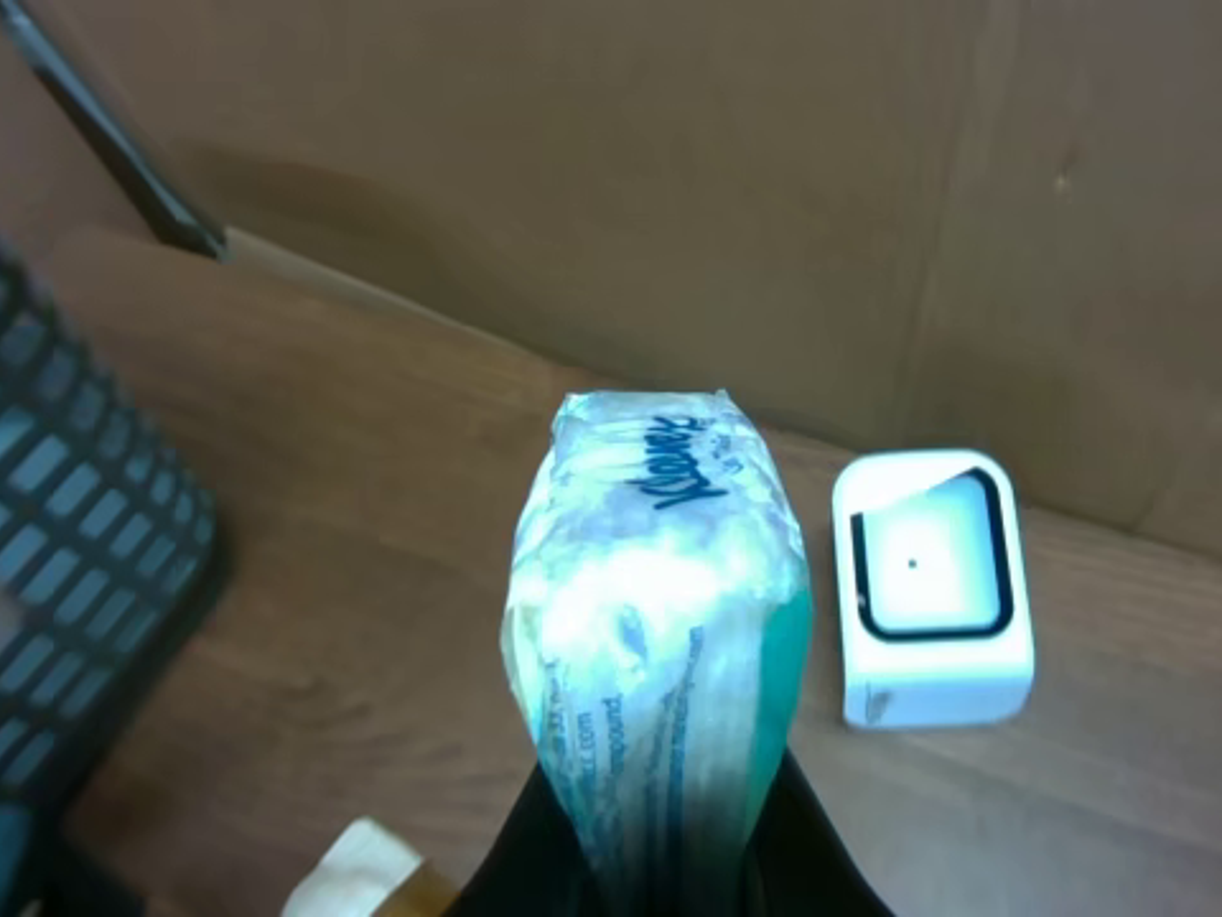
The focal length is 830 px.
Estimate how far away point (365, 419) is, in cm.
57.6
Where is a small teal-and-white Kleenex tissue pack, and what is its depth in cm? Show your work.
Location: (658, 625)
Opposite edges: (505, 653), (805, 653)
Size in pixels = 805 - 505 = 300 px
Actual size ≈ 2.6 cm
Depth = focal length × actual size / size in pixels = 830 × 2.6 / 300 = 7.2 cm
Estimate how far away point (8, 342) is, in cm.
33.8
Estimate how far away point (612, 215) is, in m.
0.474
